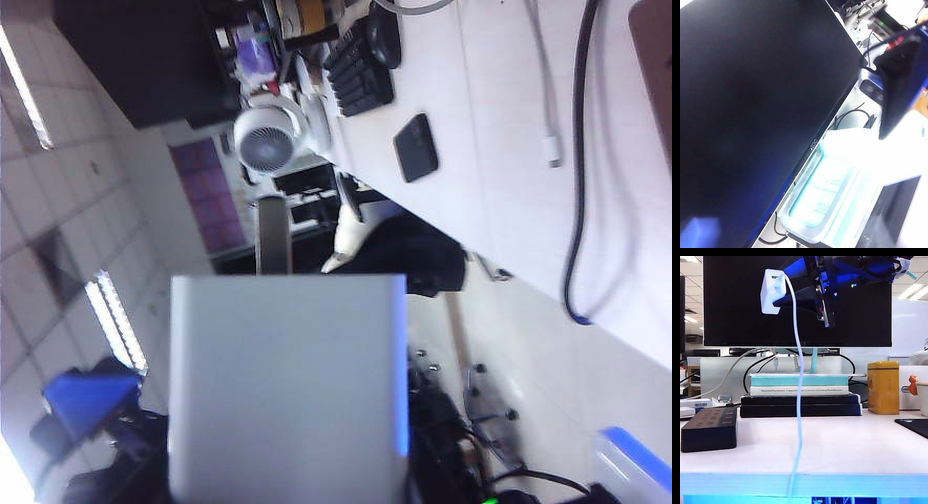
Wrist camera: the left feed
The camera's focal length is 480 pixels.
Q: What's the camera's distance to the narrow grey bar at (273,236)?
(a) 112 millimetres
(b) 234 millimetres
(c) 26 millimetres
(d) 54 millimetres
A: (a) 112 millimetres
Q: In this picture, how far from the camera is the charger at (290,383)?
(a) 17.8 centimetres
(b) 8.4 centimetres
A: (b) 8.4 centimetres
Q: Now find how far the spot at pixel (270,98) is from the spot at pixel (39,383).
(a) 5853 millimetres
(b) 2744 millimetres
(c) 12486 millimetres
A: (b) 2744 millimetres
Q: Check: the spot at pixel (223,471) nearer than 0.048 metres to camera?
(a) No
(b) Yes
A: (a) No
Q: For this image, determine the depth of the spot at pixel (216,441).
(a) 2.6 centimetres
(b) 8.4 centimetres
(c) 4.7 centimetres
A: (b) 8.4 centimetres
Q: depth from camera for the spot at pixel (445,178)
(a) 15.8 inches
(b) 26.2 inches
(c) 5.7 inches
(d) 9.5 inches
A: (b) 26.2 inches
